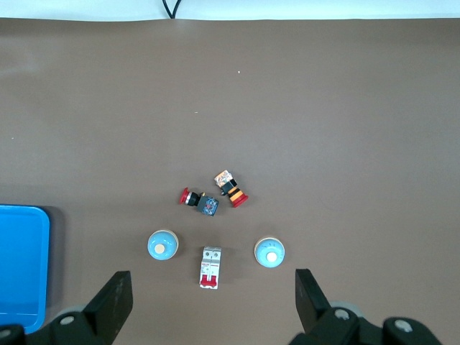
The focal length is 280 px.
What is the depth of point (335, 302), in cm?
60.2
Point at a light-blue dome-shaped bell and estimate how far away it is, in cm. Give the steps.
Position in the image: (163, 242)
Opposite edges: (147, 244), (178, 244)
Apparent size = 178 - 147 = 31 px
Real size: about 6.3 cm
Distance from the camera = focal length * real size / apparent size = 280 * 6.3 / 31 = 56.9 cm
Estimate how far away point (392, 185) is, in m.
0.602
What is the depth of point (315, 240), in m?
0.603
